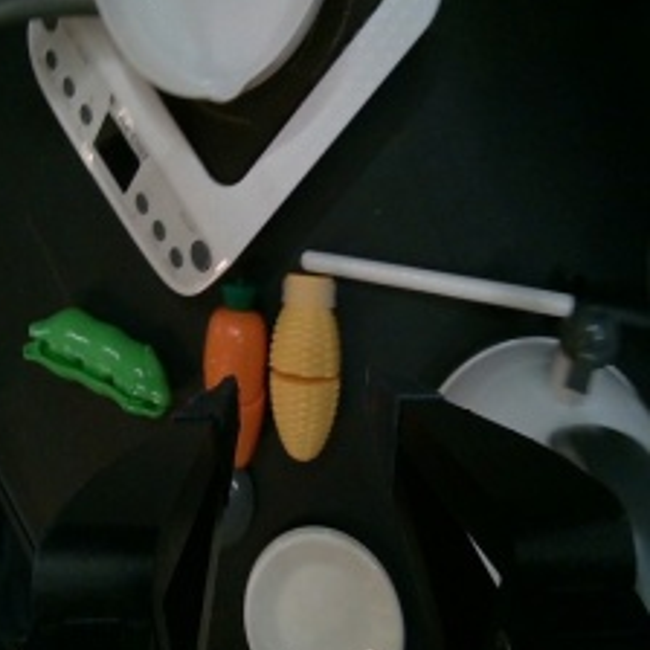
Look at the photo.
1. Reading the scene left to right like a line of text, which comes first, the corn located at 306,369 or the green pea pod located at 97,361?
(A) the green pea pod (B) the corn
A
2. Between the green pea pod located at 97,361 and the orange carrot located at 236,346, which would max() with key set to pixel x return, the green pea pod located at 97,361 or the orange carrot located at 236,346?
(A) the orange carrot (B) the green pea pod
A
